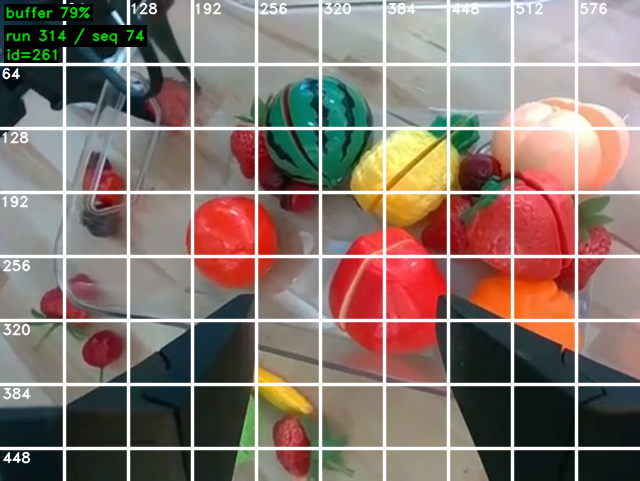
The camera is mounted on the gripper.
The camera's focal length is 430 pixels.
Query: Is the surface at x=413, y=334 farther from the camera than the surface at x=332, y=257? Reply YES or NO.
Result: NO
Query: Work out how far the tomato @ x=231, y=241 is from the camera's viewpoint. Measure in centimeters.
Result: 24.5 centimeters from the camera.
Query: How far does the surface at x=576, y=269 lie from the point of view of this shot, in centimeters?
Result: The surface at x=576, y=269 sits about 20.5 centimeters away.
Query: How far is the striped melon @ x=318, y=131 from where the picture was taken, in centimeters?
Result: That's 23.7 centimeters.
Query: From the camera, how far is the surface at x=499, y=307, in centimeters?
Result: Around 20.2 centimeters.
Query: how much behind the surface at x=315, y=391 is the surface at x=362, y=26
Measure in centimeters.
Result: By about 4.9 centimeters.
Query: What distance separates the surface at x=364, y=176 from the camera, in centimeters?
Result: 23.2 centimeters from the camera.
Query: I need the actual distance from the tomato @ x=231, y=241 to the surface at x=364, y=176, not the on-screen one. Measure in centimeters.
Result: Approximately 8.2 centimeters.
